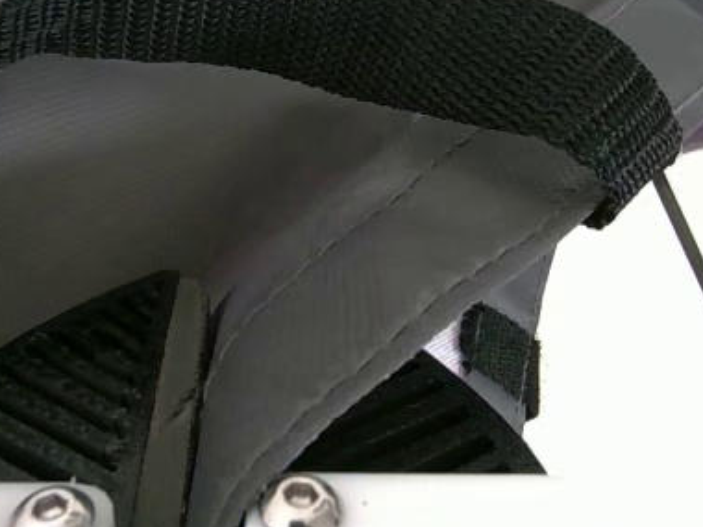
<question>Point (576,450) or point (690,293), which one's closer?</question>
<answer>point (576,450)</answer>
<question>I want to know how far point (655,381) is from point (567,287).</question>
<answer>about 89 millimetres</answer>
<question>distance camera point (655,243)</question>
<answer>about 527 millimetres</answer>
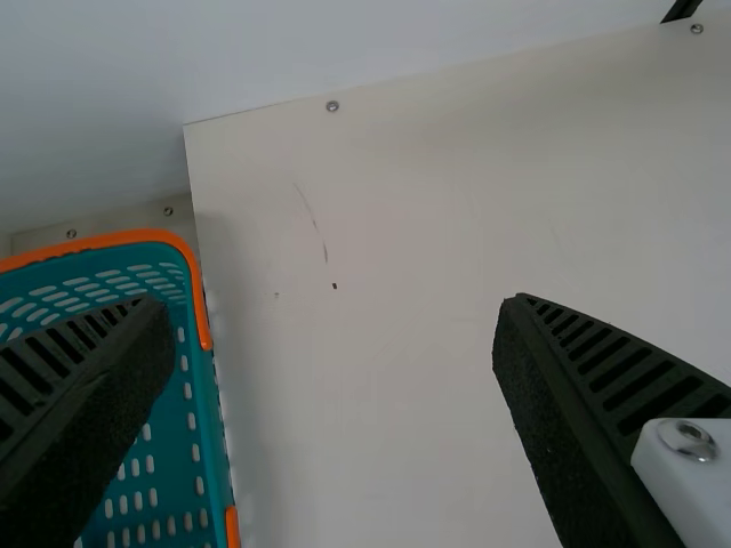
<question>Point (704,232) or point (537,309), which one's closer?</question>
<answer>point (537,309)</answer>
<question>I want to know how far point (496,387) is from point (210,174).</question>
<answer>about 369 millimetres</answer>
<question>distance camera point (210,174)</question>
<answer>about 489 millimetres</answer>
